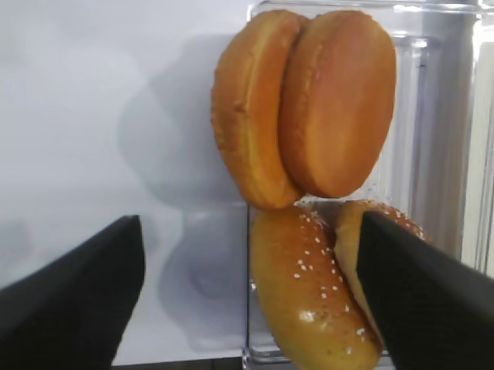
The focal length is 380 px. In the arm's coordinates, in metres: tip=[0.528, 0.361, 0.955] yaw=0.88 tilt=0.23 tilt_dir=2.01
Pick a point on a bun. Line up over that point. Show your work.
Bun: pixel (318, 325)
Spot straight below the gripper: (228, 180)
Gap right in the image ~ 0.032 m
Gap up in the image ~ -0.045 m
Image right, in the arm's axes = (cos(yaw), sin(yaw)) = (cos(0.88), sin(0.88)) = (0.637, 0.771)
Image up, in the arm's axes = (-sin(yaw), cos(yaw)) = (-0.771, 0.637)
Move = gap right * image right + gap up * image up = 0.032 * (0.637, 0.771) + (-0.045) * (-0.771, 0.637) = (0.055, -0.004) m
Goal = tip + move = (0.528, 0.361) + (0.055, -0.004) = (0.583, 0.357) m
Length of the move = sqrt(0.055**2 + (-0.004)**2) = 0.055 m
Lined up before moving (within 0.02 m)? 0.055 >= 0.02, so no
